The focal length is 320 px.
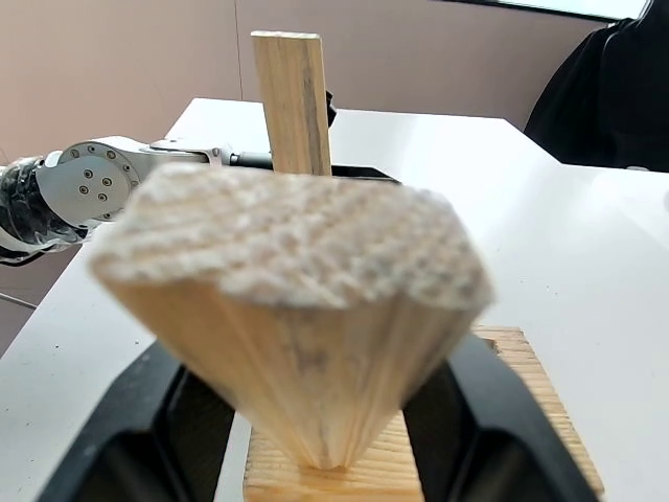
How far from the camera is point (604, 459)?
0.793ft

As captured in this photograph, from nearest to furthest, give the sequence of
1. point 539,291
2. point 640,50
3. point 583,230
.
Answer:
1. point 539,291
2. point 583,230
3. point 640,50

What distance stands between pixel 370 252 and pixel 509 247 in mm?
443

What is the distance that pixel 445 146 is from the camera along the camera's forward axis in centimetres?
65.7

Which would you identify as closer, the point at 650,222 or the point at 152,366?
the point at 152,366

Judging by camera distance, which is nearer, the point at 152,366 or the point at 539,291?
the point at 152,366

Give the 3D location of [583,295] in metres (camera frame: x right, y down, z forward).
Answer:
(0.300, 0.031, 0.369)

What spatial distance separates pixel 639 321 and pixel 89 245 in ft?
2.049

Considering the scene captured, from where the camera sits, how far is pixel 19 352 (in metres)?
0.269

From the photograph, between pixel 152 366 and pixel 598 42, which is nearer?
pixel 152 366

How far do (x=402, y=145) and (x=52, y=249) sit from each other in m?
0.594

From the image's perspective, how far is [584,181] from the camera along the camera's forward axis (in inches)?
22.86

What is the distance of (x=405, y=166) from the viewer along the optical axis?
1.909 feet

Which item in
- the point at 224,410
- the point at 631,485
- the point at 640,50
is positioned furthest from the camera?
the point at 640,50

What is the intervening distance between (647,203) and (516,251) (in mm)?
336

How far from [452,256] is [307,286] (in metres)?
0.026

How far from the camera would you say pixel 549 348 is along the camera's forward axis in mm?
313

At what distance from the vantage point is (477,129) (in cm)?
74.1

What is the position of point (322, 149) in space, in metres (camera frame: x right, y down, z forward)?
(-0.001, -0.049, 0.129)

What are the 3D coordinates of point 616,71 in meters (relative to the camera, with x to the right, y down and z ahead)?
(0.973, -0.659, 1.044)

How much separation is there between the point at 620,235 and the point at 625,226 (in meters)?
0.037

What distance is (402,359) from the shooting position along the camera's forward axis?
60 millimetres

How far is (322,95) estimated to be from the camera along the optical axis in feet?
0.392
